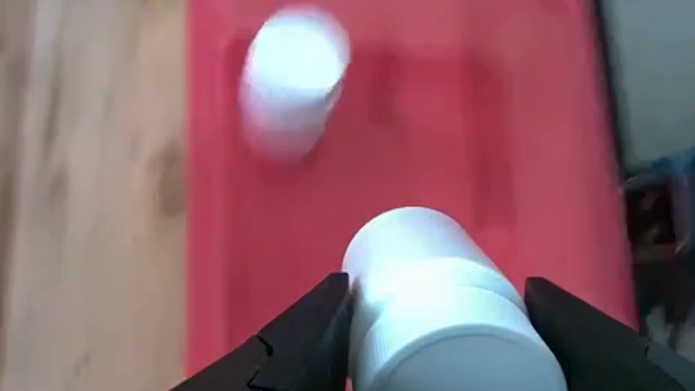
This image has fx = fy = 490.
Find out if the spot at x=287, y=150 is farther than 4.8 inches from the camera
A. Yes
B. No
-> A
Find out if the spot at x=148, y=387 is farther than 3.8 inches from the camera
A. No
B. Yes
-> B
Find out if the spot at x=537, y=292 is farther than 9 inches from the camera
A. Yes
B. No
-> B
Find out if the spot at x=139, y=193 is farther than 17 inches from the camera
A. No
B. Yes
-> A
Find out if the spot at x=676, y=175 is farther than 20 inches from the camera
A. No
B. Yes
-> A
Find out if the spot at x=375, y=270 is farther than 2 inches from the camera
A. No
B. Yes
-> B
